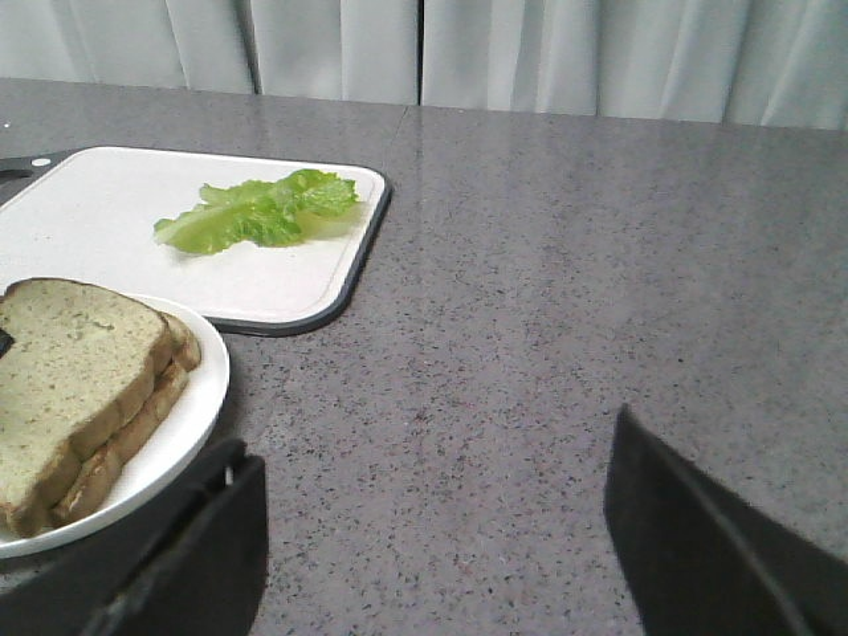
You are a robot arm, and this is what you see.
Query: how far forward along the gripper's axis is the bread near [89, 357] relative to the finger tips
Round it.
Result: around 21cm
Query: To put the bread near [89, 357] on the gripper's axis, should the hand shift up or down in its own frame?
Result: down
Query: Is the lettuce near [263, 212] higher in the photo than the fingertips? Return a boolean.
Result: true
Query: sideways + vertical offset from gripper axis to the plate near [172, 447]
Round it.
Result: left by 13cm, then down by 11cm
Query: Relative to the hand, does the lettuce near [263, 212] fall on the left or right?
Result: left
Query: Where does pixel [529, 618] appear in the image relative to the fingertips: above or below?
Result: below
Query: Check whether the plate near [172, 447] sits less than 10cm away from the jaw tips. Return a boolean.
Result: false
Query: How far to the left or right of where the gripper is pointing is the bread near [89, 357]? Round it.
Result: left by 18cm
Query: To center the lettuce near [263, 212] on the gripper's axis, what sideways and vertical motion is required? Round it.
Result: left by 13cm, then down by 4cm
